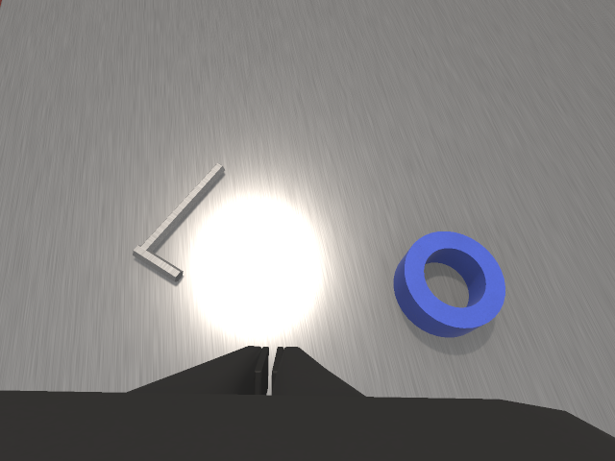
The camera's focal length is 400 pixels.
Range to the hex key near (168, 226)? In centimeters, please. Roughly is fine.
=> about 21 centimeters
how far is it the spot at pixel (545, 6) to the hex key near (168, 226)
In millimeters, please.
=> about 378 millimeters
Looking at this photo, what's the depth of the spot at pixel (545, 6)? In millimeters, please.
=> about 359 millimeters
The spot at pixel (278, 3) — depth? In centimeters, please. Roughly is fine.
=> about 32 centimeters
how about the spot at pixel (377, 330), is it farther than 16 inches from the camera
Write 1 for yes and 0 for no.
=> 0
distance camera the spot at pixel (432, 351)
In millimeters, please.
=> about 202 millimeters
